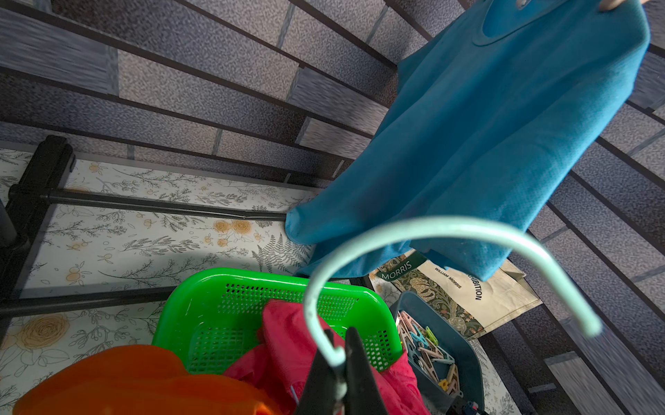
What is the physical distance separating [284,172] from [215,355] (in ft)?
1.490

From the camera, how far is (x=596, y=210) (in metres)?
0.582

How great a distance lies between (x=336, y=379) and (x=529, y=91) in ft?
0.814

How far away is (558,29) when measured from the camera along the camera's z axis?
199 millimetres

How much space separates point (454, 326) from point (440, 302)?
80 millimetres

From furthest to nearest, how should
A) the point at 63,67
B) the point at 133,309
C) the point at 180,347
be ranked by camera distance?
the point at 63,67 > the point at 133,309 > the point at 180,347

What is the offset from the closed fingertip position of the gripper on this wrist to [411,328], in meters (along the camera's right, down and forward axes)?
(0.183, 0.230, 0.475)

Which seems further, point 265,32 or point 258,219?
point 258,219

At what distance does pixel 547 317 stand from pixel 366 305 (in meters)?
0.563

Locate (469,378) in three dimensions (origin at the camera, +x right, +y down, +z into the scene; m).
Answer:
(0.315, 0.381, 0.551)

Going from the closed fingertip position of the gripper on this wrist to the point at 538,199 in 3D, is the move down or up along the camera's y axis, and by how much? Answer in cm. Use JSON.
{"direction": "up", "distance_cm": 5.4}

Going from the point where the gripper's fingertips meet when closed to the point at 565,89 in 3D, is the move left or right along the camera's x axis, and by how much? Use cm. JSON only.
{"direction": "right", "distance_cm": 16.7}

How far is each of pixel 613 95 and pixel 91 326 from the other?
552mm

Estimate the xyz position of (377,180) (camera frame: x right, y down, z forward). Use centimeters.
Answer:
(6.6, -3.9, 37.4)

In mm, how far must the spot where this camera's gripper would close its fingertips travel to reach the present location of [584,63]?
236

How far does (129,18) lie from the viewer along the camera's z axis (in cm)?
34.8

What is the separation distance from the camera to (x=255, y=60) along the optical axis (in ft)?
1.476

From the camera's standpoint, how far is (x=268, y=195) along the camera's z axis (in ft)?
2.012

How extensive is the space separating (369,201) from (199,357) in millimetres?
337

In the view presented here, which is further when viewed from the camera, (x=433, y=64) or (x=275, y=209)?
(x=275, y=209)

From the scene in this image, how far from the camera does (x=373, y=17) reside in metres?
0.471

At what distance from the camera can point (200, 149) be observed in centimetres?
54.0

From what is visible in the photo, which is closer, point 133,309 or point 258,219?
point 133,309

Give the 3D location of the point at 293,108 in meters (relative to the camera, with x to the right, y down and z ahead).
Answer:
(-0.100, -0.216, 0.551)

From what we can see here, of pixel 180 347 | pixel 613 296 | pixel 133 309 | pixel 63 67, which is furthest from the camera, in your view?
pixel 613 296

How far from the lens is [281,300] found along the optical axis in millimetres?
378

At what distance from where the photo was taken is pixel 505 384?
69.9 cm
